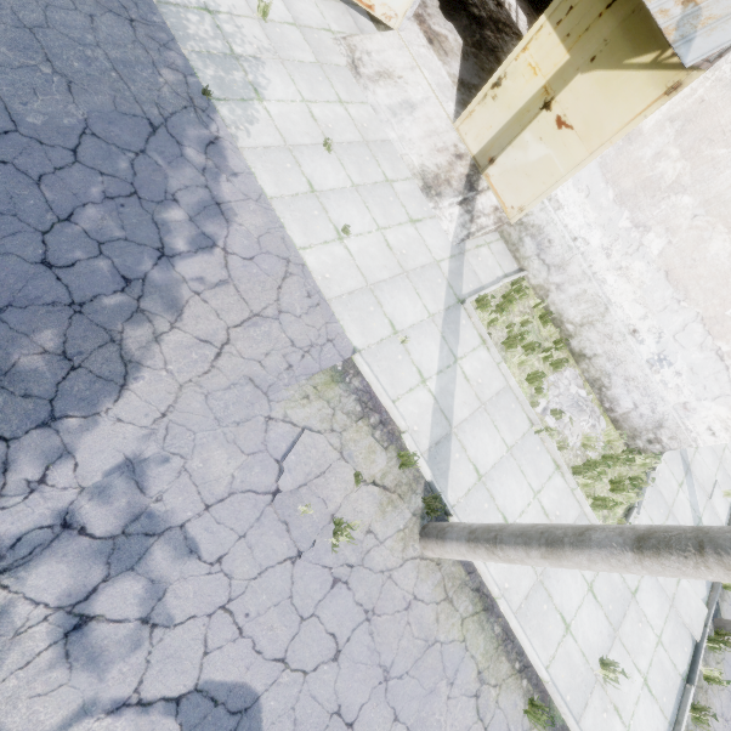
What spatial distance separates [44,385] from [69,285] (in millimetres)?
1256

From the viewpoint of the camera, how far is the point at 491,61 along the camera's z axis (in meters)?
12.2

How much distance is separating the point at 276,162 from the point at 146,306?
3.66 meters

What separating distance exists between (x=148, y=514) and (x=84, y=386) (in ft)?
5.30

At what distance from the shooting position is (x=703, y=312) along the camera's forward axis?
751 centimetres

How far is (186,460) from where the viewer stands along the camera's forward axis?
15.3ft

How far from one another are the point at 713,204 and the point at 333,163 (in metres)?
6.90

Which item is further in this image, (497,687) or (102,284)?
(497,687)

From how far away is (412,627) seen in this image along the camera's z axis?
17.5 ft

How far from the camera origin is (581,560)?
12.3ft

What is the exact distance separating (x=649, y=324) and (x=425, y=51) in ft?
28.8

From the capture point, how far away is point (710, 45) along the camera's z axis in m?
5.41

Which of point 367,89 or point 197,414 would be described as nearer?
point 197,414

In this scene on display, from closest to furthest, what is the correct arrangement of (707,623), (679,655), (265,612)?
(265,612) < (679,655) < (707,623)

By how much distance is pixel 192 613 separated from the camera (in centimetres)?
419

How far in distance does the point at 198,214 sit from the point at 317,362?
111 inches

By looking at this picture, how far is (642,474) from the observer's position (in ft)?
29.8

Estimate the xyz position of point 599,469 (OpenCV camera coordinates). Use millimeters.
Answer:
(4994, 2226, 8232)

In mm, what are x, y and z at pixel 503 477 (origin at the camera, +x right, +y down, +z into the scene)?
(2554, 2090, 7152)

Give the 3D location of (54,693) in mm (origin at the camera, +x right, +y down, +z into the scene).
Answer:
(-2839, 2996, 3500)

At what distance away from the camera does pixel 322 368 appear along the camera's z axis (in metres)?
6.03

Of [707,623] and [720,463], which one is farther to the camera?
[720,463]

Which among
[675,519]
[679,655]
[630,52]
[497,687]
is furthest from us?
[675,519]
